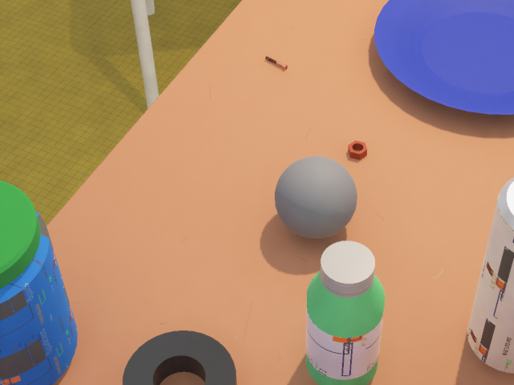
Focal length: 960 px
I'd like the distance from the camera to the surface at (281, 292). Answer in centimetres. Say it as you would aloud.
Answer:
sixty-four centimetres
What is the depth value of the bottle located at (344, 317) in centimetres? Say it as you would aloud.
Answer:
fifty-four centimetres
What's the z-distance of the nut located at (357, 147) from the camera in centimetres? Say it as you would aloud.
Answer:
seventy-three centimetres
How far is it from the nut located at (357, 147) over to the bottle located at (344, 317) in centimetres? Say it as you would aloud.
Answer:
twenty-two centimetres
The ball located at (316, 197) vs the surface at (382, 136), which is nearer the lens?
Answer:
the ball located at (316, 197)
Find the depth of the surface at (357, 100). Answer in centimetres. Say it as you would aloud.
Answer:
seventy-seven centimetres
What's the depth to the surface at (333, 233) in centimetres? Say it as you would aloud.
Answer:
sixty-six centimetres
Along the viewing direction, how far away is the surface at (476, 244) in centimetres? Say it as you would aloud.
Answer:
sixty-seven centimetres
